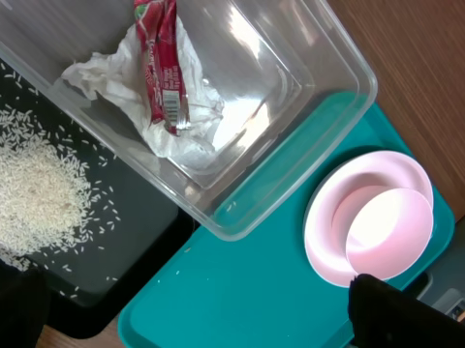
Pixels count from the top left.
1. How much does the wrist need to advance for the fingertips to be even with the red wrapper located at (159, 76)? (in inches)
8.2
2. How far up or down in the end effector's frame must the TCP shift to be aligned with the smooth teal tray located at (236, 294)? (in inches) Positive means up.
-9.7
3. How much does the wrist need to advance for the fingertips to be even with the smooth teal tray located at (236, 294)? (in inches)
8.9
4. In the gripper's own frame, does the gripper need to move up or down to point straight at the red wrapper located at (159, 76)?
up
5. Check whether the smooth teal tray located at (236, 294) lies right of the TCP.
yes
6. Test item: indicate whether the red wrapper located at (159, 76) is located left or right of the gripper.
left
